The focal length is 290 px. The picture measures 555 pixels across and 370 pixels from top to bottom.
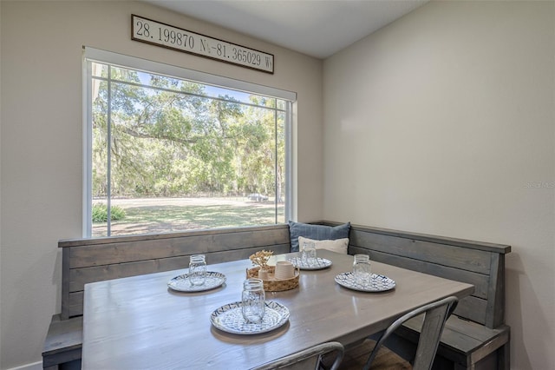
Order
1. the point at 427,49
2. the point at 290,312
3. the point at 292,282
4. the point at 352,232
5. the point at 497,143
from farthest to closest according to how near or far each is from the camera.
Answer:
the point at 352,232 > the point at 427,49 > the point at 497,143 > the point at 292,282 > the point at 290,312

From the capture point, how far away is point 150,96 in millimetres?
2359

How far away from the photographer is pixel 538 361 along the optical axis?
1698 mm

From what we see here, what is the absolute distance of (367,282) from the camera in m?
1.39

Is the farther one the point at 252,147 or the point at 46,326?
the point at 252,147

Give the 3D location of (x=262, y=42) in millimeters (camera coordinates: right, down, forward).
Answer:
(-145, -1352, 2801)

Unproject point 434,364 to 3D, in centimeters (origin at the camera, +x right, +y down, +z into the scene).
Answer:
(89, 101, 166)

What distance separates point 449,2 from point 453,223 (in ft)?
5.19

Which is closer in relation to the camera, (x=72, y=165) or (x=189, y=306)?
(x=189, y=306)

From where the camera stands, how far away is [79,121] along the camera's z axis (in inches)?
79.7

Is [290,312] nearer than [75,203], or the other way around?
[290,312]

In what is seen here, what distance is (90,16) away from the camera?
205 cm

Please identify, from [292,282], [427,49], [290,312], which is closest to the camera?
[290,312]

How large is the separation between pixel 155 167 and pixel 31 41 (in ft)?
3.60

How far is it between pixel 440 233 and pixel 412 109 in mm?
986

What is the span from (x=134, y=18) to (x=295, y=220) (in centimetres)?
221

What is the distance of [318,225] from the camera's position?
2936 mm

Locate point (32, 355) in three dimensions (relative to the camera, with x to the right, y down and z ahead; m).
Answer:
(-1.58, 1.10, 1.90)

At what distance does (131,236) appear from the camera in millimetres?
2102

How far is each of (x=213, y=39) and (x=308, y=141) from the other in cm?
132

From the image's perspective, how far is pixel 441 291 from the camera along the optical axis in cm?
132

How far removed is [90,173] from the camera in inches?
83.2

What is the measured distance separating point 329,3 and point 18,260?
2.78m
